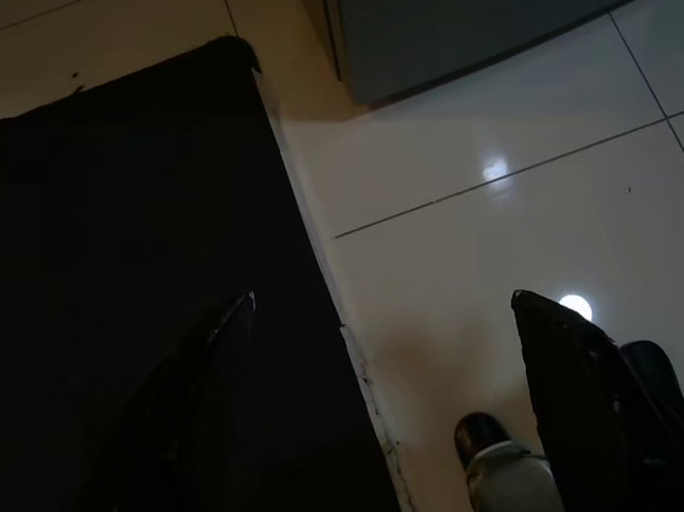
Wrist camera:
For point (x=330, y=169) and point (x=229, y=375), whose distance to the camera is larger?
point (x=330, y=169)
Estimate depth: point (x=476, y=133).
70 cm
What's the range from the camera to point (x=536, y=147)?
69 cm
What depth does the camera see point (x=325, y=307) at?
67 cm
